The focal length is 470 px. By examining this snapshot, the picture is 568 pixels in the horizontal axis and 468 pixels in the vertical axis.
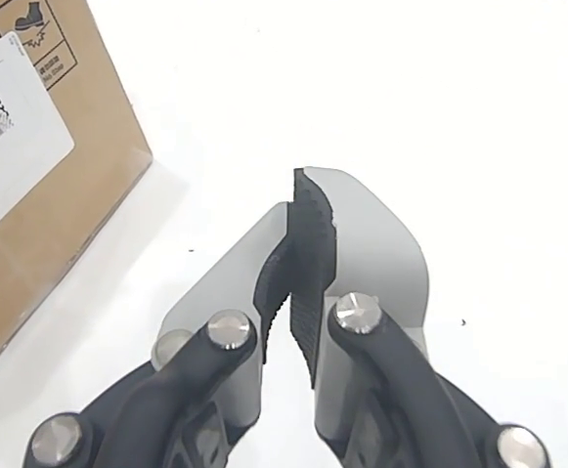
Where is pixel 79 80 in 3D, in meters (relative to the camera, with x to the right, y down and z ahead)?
(-0.113, -0.084, 0.255)

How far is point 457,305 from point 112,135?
0.767 feet

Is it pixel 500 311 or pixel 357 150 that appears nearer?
pixel 500 311

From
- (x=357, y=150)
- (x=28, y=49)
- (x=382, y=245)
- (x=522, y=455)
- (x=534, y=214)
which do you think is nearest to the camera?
(x=522, y=455)

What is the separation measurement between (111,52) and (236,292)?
42.3 cm

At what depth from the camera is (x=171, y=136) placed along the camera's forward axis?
0.370m

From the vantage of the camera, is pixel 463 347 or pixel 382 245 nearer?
pixel 382 245

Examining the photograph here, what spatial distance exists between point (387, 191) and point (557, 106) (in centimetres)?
16.7

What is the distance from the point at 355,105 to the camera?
0.375 metres

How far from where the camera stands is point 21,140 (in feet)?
0.762

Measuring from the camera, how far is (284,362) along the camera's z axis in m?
0.262

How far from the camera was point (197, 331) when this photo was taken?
8.7 centimetres

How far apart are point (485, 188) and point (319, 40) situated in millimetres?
217

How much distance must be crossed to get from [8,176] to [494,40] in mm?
399

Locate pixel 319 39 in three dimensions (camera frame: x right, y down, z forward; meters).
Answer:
(0.030, -0.182, 0.430)

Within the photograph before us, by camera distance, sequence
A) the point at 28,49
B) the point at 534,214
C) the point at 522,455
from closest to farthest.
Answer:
1. the point at 522,455
2. the point at 28,49
3. the point at 534,214

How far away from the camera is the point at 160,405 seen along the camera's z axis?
2.92 inches

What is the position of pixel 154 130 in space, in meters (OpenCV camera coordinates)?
(-0.105, -0.082, 0.376)

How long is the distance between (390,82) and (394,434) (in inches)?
14.17

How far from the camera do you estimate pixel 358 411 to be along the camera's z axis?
86 millimetres

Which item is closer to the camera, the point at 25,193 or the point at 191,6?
the point at 25,193

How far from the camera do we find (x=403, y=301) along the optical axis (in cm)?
9.8

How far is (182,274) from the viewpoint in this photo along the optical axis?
29.8 centimetres
